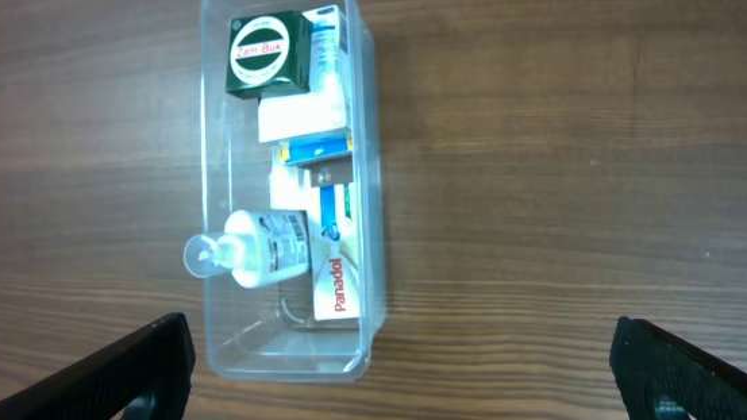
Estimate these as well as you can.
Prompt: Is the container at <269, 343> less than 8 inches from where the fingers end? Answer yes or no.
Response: no

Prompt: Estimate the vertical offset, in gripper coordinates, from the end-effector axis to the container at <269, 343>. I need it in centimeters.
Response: down 22.4 centimeters

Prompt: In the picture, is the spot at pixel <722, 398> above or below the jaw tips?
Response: below

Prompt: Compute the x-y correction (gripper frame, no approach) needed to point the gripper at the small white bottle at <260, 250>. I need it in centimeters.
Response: left 11.9 centimeters and down 12.1 centimeters

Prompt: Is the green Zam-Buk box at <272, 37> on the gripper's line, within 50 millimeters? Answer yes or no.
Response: no

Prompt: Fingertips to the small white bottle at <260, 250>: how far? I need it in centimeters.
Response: 26.9 centimeters

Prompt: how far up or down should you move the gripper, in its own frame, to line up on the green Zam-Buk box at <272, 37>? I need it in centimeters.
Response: up 2.8 centimeters

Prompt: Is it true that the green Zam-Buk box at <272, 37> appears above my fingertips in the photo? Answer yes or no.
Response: yes

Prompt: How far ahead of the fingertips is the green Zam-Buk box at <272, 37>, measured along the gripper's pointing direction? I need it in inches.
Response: 11.3 inches

